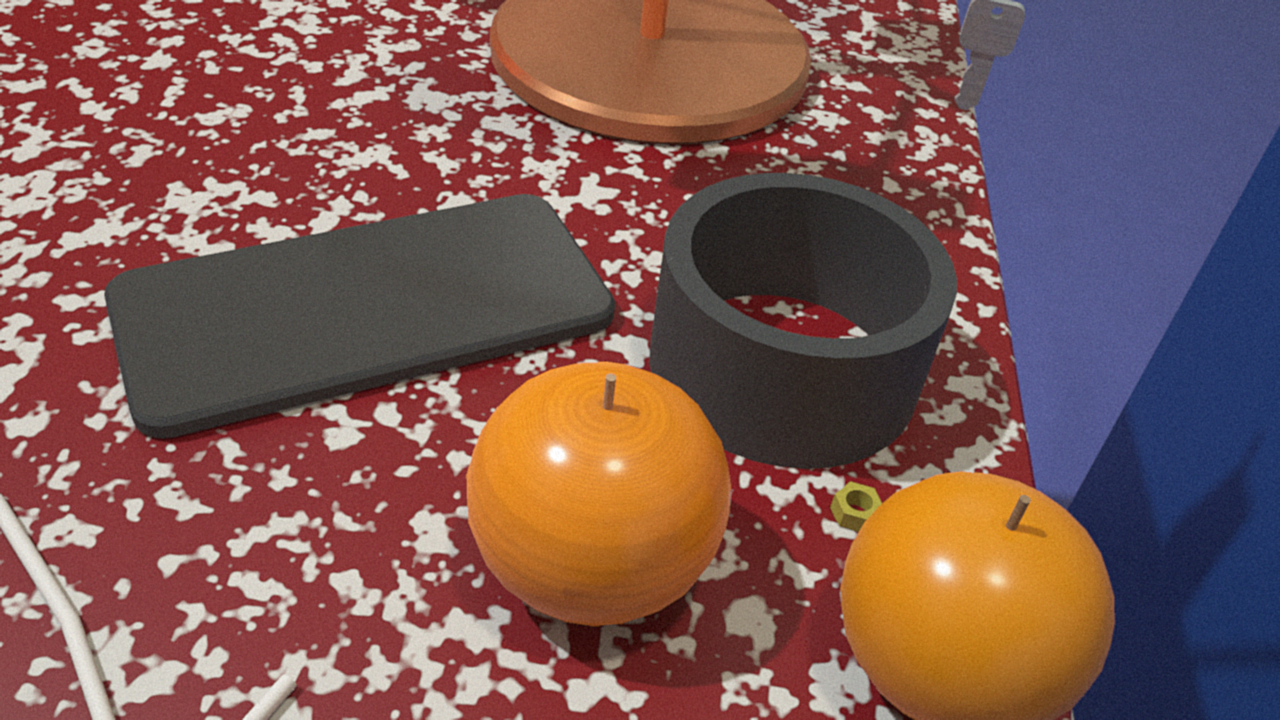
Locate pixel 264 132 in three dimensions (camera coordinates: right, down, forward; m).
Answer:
(-0.153, -0.093, 0.462)

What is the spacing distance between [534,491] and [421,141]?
242 millimetres

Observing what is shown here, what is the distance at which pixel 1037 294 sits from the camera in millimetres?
1877

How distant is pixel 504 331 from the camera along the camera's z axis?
377mm

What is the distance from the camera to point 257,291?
380mm

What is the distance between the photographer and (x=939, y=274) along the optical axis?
35.6 centimetres

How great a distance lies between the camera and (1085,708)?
107.7cm

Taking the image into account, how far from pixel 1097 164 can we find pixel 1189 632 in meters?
1.494

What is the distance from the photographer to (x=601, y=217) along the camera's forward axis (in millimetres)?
442

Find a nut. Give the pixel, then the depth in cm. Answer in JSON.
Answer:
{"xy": [856, 498], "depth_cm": 34.5}

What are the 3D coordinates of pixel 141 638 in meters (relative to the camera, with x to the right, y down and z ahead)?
(-0.128, 0.072, 0.291)

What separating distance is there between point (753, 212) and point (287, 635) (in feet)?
0.660

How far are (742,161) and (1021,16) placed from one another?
0.137 m

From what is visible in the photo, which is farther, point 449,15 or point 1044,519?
point 449,15

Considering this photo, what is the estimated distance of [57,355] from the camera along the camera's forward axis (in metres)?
0.361

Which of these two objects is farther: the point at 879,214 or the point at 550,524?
the point at 879,214

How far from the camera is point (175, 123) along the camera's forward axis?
46.1 centimetres

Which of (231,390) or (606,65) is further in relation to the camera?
(606,65)
